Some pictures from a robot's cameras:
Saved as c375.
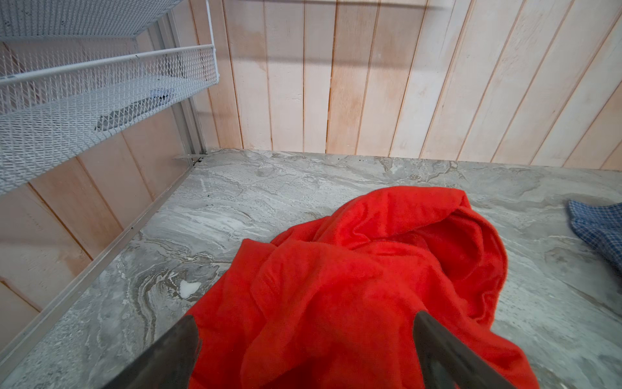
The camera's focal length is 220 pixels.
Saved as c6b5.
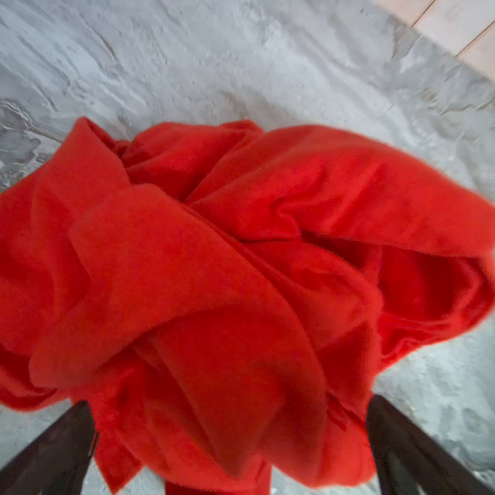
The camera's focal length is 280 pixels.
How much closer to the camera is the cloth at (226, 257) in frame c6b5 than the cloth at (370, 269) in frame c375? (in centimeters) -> 4.1
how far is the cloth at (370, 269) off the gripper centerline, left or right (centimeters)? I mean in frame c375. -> 4.1 to the right
